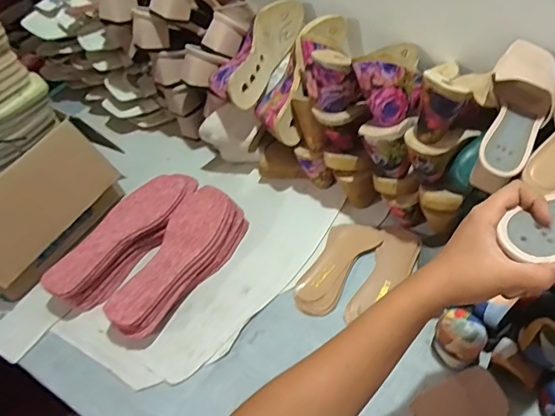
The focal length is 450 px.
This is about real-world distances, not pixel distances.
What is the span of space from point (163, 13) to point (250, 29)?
13.6cm

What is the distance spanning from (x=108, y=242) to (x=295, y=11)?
48.3cm

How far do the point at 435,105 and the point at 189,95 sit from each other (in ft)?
1.645

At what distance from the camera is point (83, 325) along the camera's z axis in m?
0.730

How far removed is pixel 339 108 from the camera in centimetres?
63.3

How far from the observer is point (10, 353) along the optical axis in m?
0.727

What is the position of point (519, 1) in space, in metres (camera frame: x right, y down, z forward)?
(0.321, -0.276, 0.548)

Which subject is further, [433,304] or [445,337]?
[445,337]

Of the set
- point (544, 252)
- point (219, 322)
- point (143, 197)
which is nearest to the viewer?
point (544, 252)

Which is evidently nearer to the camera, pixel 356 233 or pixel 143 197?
pixel 356 233

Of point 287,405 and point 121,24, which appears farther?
point 121,24

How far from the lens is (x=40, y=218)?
0.842 metres

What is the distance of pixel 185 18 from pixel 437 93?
0.467 meters

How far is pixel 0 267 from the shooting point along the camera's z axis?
86.7 centimetres

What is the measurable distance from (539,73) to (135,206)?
63.9 cm

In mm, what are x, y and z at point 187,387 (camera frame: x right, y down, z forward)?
(-112, 236, 634)

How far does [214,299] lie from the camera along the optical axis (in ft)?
2.331

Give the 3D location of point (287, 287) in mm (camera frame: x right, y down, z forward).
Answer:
(20, 119, 691)

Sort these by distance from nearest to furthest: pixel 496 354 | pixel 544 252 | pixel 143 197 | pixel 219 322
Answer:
pixel 544 252 < pixel 496 354 < pixel 219 322 < pixel 143 197

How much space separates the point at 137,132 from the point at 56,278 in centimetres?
38.6

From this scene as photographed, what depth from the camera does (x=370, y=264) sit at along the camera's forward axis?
68.5 centimetres

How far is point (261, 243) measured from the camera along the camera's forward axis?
0.756 m

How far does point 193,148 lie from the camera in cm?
93.7
